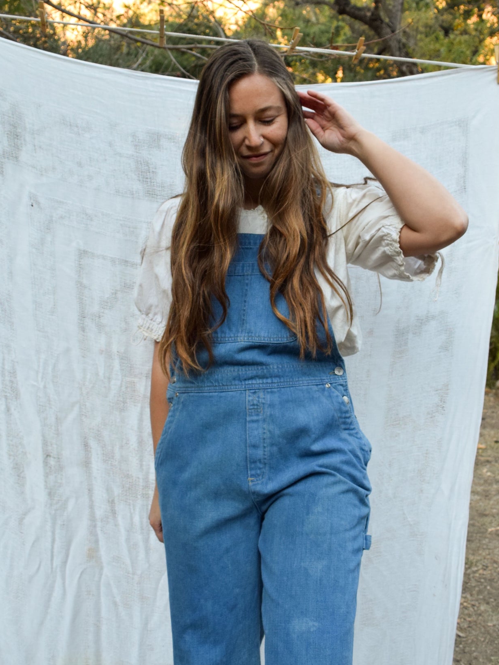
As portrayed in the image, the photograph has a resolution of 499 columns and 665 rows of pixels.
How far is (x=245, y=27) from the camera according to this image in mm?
4933

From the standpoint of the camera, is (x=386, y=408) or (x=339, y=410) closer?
(x=339, y=410)

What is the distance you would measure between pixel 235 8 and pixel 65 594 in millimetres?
2647

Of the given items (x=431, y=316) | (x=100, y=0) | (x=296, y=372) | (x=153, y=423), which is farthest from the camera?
(x=100, y=0)

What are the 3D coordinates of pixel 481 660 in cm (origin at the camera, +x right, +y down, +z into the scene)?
(90, 127, 270)

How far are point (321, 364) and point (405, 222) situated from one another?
0.36 m

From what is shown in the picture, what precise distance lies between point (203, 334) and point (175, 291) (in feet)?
0.48

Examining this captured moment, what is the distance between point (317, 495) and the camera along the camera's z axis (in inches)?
55.2

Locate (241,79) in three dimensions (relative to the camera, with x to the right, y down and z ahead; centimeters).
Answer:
(-2, -56, 157)

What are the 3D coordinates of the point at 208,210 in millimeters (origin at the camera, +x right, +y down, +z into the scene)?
(-94, -280, 1611)

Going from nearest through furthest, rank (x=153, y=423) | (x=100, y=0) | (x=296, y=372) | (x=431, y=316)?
(x=296, y=372), (x=153, y=423), (x=431, y=316), (x=100, y=0)

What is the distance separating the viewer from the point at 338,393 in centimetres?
151

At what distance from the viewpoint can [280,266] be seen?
1.52m

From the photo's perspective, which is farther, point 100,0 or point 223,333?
point 100,0

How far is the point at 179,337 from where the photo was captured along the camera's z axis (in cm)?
155

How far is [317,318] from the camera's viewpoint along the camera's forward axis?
1503 mm

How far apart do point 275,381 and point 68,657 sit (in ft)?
4.75

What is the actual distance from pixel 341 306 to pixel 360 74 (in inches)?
350

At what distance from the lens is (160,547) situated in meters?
2.28

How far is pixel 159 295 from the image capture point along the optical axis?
1.71m

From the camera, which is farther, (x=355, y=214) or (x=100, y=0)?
(x=100, y=0)

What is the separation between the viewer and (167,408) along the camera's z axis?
174 cm

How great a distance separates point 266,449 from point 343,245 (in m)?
0.52
